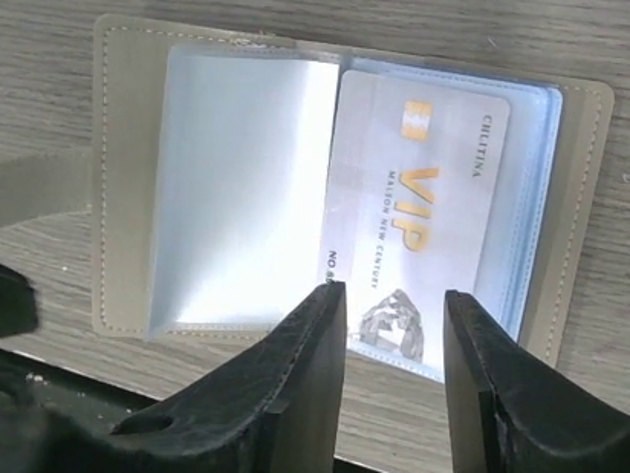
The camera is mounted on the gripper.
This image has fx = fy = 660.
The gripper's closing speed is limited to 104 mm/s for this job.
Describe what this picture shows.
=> Dark gripper fingers reach over an open holder with clear plastic sleeves and a printed card, lying on a grey wood-grain surface.
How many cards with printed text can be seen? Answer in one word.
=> One
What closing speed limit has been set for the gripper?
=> The closing speed limit is 104 mm/s.
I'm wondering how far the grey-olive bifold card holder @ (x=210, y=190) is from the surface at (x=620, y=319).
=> Estimated: 13 cm.
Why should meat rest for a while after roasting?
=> Resting helps the meat hold on to its juices when it is sliced.
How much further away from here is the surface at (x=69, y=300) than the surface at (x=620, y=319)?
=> The surface at (x=69, y=300) is farther by 10 cm.
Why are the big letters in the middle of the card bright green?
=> They aren't green; they're gold.
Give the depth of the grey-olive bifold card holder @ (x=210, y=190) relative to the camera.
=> 21 cm, roughly.
